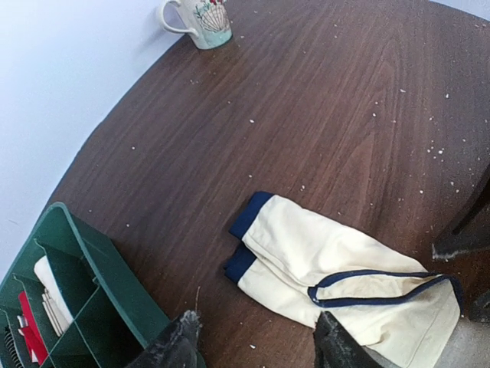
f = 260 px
- Swiping the mug toward the gripper: left or right, from the camera's view? Return JSON.
- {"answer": "right"}
- Is the gripper's right side, from the camera's view, the side facing the mug? Return JSON.
- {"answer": "no"}
